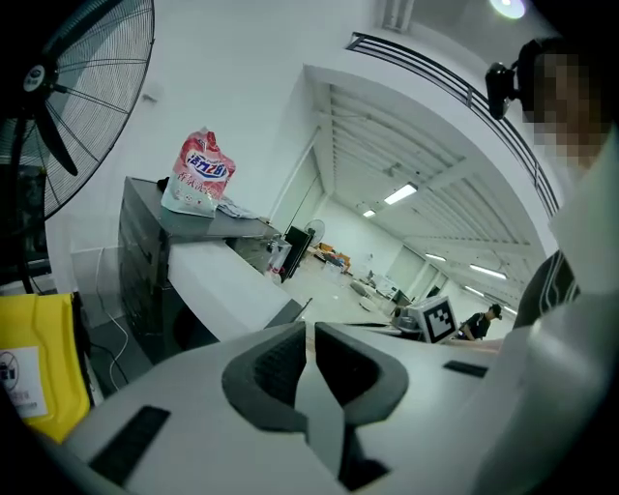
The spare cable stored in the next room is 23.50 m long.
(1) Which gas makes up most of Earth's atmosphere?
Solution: Nitrogen
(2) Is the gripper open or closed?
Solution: Closed, or nearly so
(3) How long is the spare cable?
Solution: 23.50 m
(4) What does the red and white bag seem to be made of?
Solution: It seems to be made of flexible plastic.
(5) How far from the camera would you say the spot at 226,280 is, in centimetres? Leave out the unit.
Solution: 28
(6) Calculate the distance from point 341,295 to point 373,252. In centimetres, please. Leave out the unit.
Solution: 278
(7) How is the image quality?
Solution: The view has strong wide-angle distortion and dark corners.
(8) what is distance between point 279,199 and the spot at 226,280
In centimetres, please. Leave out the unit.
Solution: 214
